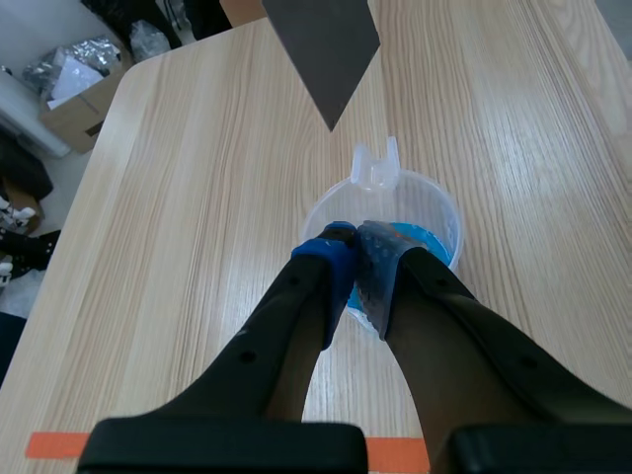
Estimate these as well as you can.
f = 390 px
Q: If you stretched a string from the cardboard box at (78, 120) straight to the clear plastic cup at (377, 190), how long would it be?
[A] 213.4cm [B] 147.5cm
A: A
